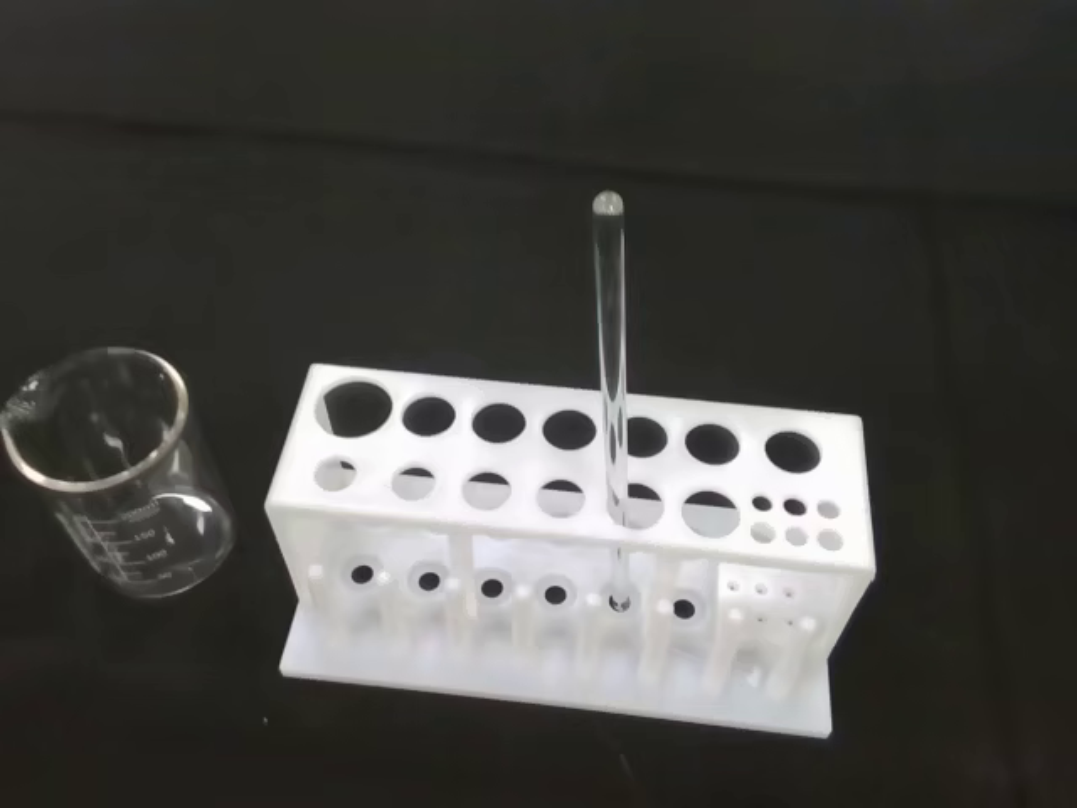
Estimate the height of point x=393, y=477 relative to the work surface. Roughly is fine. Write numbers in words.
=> Nine centimetres.
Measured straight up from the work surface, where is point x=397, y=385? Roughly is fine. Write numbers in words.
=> Nine centimetres.
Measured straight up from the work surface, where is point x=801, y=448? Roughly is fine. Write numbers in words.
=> Eight centimetres.
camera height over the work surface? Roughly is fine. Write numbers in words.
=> Forty-two centimetres.
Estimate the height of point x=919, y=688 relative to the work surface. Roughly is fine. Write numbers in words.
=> Zero centimetres.
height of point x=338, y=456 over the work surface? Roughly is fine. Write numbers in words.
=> Nine centimetres.
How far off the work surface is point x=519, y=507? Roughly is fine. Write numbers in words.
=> Nine centimetres.
